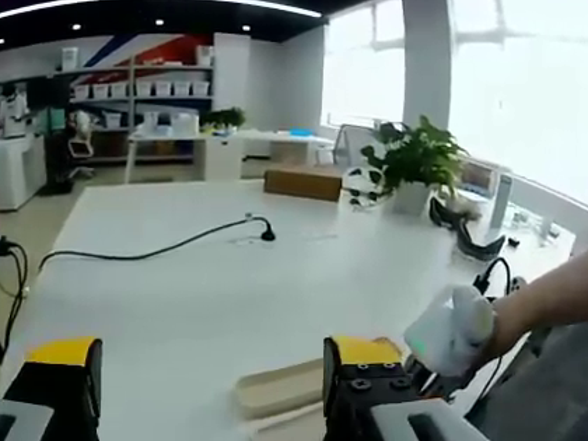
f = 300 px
hey which is further back, the surface at 84,291 or the surface at 280,20
the surface at 280,20

nearer the camera? the surface at 53,7 or the surface at 140,434
the surface at 140,434

Of the surface at 137,56 and the surface at 213,395, which lies nearer to the camera?
the surface at 213,395

What's the depth of the surface at 450,223 in this frame? A rough figure will do.
37 inches

Quick check: how far is the surface at 137,56 from the surface at 213,395? A rough figure will do.
229 inches

Find the distance between the surface at 280,20 and the surface at 140,434. A rough figure will do.
237 inches

